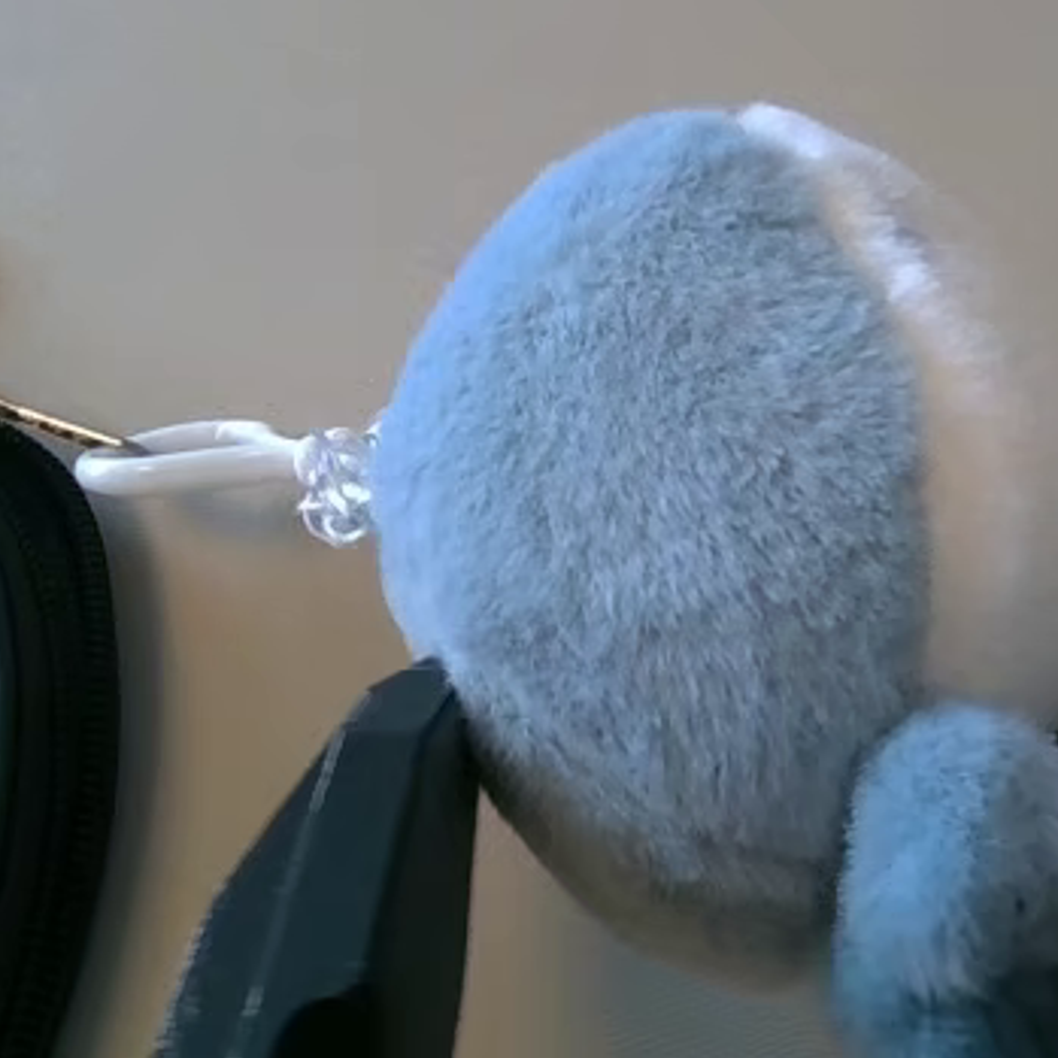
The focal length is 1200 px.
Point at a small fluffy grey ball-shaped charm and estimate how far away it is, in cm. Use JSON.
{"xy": [741, 653], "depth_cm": 8.3}
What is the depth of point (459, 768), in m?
0.098
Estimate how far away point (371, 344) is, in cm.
18.8
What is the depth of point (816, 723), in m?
0.081
